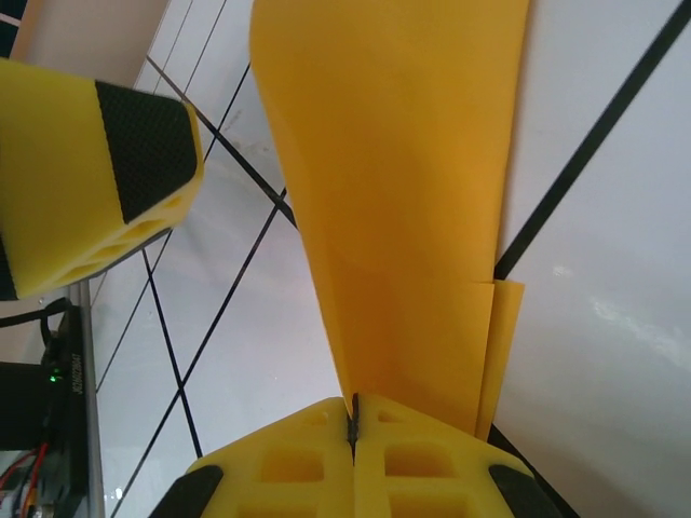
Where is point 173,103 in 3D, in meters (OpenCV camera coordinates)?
(-0.034, -0.032, 0.083)

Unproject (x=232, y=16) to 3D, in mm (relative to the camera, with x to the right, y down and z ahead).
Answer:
(-74, -163, 279)

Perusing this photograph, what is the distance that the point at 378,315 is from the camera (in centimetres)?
10.7

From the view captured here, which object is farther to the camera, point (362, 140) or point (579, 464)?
point (362, 140)

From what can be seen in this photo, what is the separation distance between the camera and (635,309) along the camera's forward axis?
2.93 inches

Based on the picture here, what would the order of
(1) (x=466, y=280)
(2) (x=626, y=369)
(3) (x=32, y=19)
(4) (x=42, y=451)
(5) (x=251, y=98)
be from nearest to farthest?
(2) (x=626, y=369) < (1) (x=466, y=280) < (5) (x=251, y=98) < (4) (x=42, y=451) < (3) (x=32, y=19)

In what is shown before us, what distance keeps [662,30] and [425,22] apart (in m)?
0.058

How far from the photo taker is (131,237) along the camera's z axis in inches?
4.15

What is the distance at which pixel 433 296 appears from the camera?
0.100 meters

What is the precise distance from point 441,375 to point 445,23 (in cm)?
9.3

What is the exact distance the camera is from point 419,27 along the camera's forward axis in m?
0.120

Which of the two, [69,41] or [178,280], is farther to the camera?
[69,41]

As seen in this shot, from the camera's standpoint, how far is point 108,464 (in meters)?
0.245

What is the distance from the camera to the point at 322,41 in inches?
5.71

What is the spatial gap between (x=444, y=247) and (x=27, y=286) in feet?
0.325

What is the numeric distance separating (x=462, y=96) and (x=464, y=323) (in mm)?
57

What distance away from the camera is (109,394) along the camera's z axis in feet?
0.903
